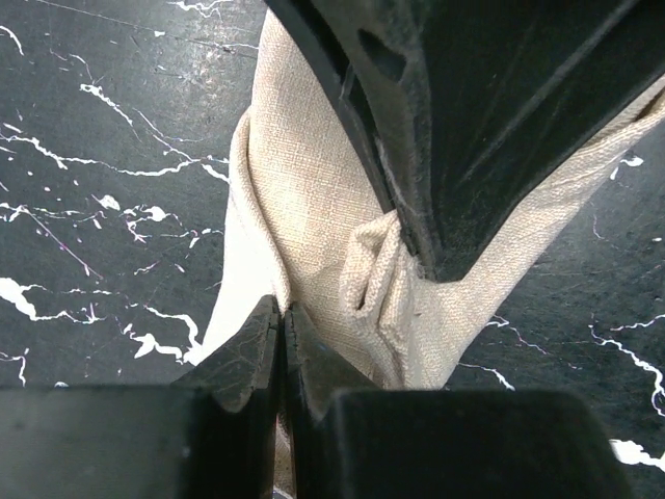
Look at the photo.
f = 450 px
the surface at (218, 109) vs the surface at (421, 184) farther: the surface at (218, 109)
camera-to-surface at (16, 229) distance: 19 centimeters
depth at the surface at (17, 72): 17 centimeters
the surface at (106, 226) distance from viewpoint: 18 centimeters
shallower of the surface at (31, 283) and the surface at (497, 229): the surface at (497, 229)
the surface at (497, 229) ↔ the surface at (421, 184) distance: 4 centimeters
